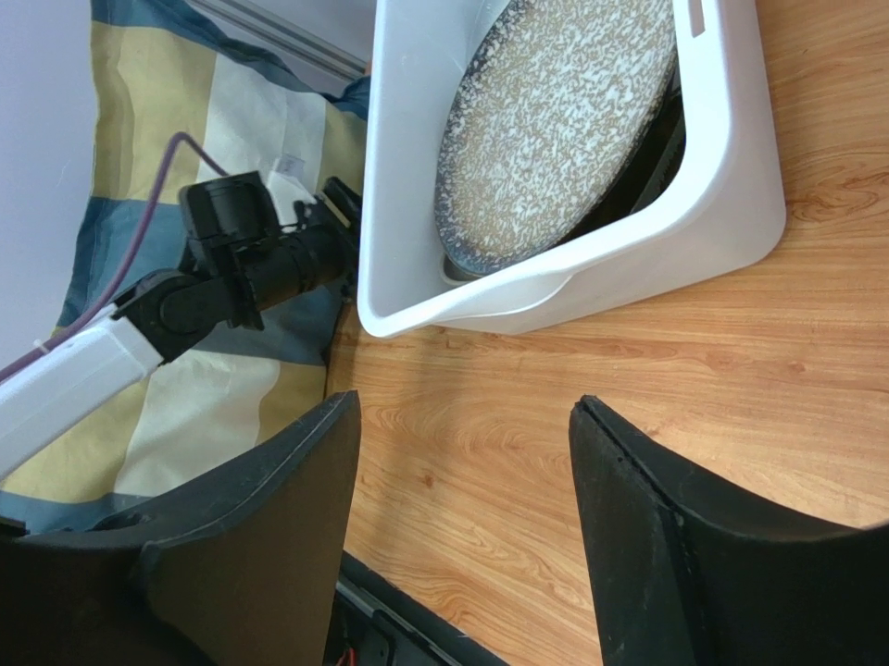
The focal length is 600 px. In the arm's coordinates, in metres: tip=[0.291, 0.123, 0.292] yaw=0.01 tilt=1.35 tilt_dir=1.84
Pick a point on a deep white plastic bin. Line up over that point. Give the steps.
Deep white plastic bin: at (522, 303)
Spot straight below the gripper: (860, 478)
Error right in the image ≈ -0.132 m
Error up in the image ≈ 0.111 m
Image right, in the arm's axes = (cos(yaw), sin(yaw)) = (cos(0.01), sin(0.01)) = (1.000, 0.010)
Image up, in the arm's axes = (-sin(yaw), cos(yaw)) = (-0.010, 1.000)
Move = error right × image right + error up × image up = -0.132 × (1.000, 0.010) + 0.111 × (-0.010, 1.000) = (-0.133, 0.110) m
Goal = tip + move = (0.291, 0.123) + (-0.133, 0.110) = (0.158, 0.233) m
Distance to move = √((-0.133)² + 0.110²) = 0.173 m
Lined up to begin with (within 0.02 m)? 0.173 ≥ 0.02, so no
